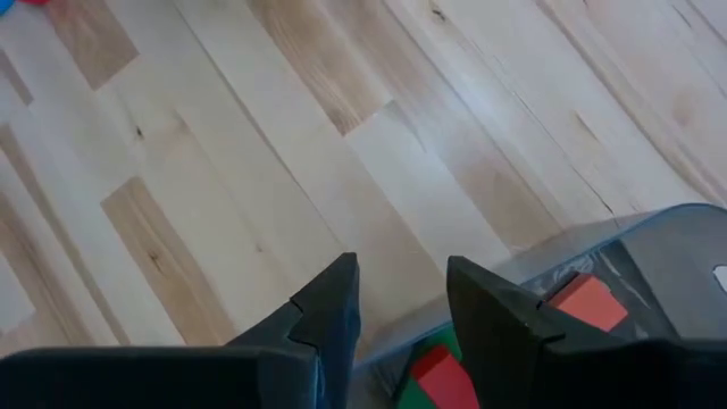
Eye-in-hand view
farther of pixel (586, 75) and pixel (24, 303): Pixel (24, 303)
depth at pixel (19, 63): 29cm
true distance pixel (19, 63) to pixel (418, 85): 31cm
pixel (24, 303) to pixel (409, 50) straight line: 34cm
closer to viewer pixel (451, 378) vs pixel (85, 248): Pixel (451, 378)
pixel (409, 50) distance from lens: 25cm
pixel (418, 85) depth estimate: 25cm
